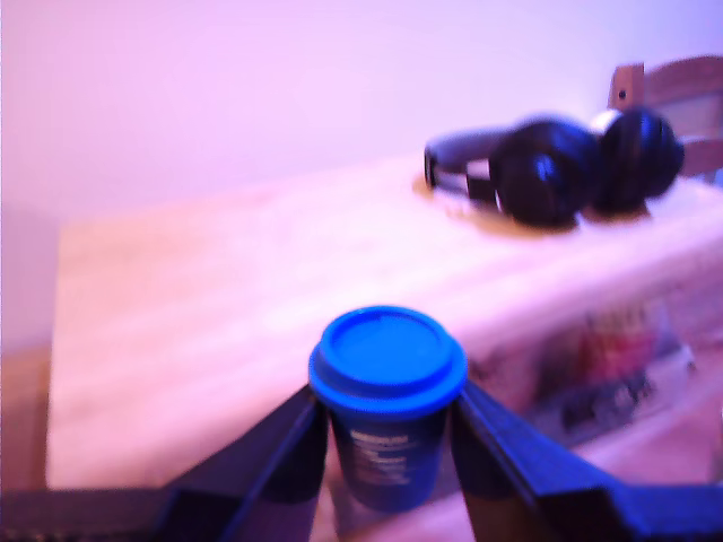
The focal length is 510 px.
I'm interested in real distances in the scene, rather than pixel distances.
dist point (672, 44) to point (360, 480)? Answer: 90.6 centimeters.
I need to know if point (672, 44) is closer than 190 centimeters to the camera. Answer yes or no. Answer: Yes.
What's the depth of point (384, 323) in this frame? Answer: 12.2 centimeters.
